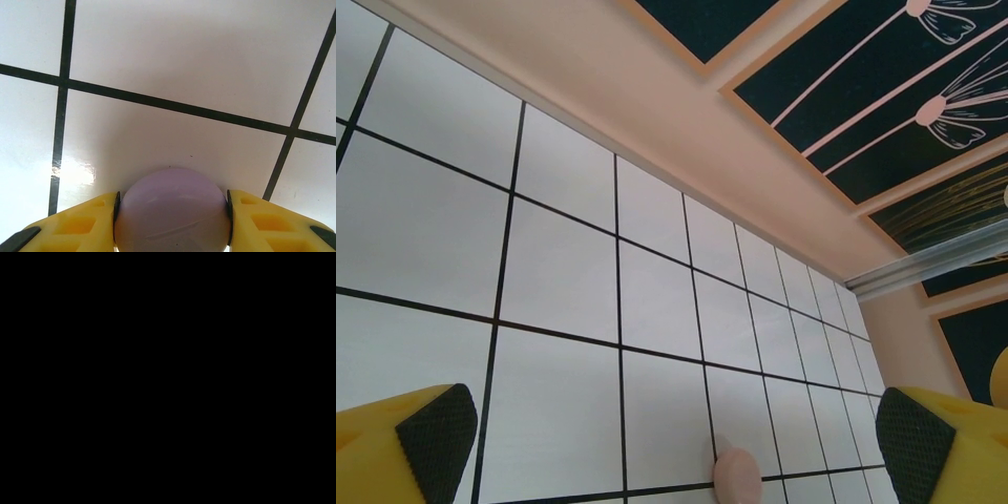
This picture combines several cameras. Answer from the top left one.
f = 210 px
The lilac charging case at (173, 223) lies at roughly 7.6 cm from the camera.
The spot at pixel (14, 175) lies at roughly 9.3 cm from the camera.
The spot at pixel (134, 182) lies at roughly 9.6 cm from the camera.
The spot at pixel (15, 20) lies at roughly 7.7 cm from the camera.
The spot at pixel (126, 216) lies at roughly 6.9 cm from the camera.
